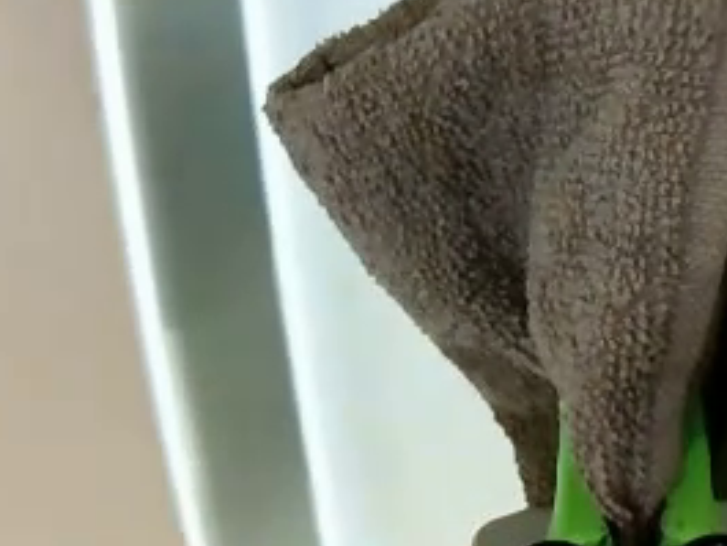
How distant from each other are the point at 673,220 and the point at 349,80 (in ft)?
0.178

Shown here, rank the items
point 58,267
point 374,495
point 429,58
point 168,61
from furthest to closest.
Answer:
point 58,267 > point 374,495 > point 168,61 > point 429,58

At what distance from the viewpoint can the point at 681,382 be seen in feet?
0.378

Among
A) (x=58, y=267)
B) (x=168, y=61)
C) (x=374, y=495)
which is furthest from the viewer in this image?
(x=58, y=267)

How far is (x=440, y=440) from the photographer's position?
0.618ft

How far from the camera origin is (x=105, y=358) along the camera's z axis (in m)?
0.238

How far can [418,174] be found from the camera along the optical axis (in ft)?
0.474

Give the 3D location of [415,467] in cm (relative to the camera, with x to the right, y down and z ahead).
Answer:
(1.0, 3.8, 19.4)

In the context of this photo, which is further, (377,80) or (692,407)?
(377,80)

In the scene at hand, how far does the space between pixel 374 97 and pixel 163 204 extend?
0.057 m

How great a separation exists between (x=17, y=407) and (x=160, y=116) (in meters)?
0.125

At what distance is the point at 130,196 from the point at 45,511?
136 mm

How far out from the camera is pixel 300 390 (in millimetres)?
203

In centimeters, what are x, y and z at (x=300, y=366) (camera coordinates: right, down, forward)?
(-1.3, 1.9, 20.2)

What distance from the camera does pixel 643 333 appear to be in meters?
0.116

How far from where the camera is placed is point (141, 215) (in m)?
0.182

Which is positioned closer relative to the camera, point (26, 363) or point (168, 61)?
point (168, 61)

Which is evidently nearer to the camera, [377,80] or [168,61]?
[377,80]

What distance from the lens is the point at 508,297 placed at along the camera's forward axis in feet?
0.470

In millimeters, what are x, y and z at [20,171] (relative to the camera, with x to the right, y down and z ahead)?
(-85, -24, 238)

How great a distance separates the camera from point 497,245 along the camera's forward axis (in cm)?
14.2
